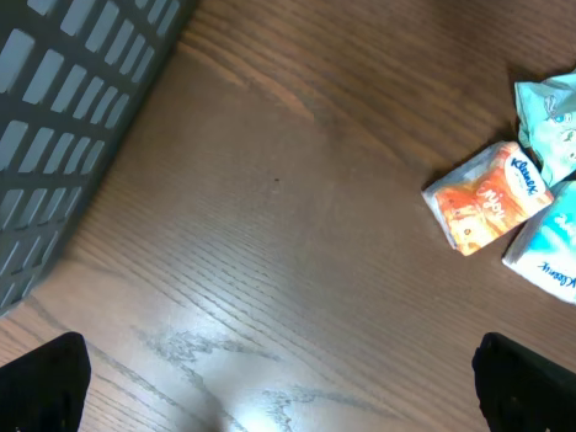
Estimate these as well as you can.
Prompt: How far are the tips of the gripper jaws from the orange packet? Tell me briefly.
Response: 23.4 cm in a straight line.

Prompt: Robot, is the teal Kleenex pack at x=568, y=240 under 10 cm from your finger tips? Write 1 for yes and 0 for no.
Response: 0

